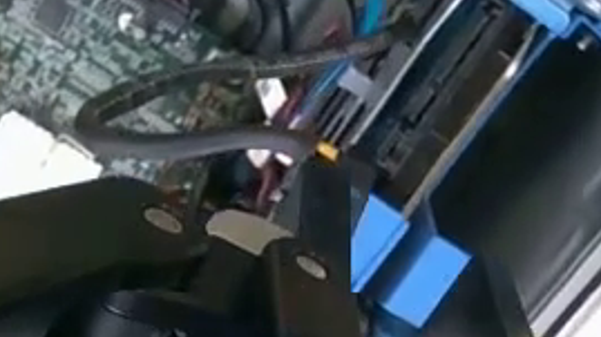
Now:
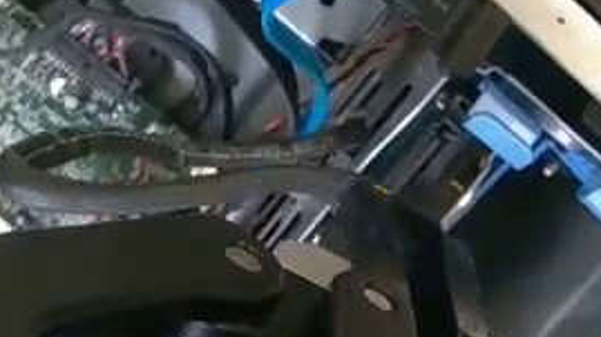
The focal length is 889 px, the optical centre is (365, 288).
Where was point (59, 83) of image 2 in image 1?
[126, 18]
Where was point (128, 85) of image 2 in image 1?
[189, 14]
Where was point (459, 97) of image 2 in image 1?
out of view
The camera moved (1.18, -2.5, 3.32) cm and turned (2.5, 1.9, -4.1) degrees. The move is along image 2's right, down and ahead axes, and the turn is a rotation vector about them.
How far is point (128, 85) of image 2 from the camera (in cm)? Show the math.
In image 1: (189, 14)
Lens distortion: small
Without the rotation = (189, 14) rotated by (-2.5, -1.9, 4.1) degrees = (179, 41)
Parallax in x = 179 - 128 = 51 px
Pixels from centre = 179 - 365 = -186 px
Depth = (focal length · move right - pixels from centre · move ahead) / parallax = (889 · 1.18 - (-186) · 3.32) / 51 = (1049.02 - (-617.52)) / 51 = 1666.54 / 51 = 32.7 cm
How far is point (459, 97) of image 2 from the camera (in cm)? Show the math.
In image 1: out of view, so can't triangulate
Estimated depth ≈ 19.6 cm
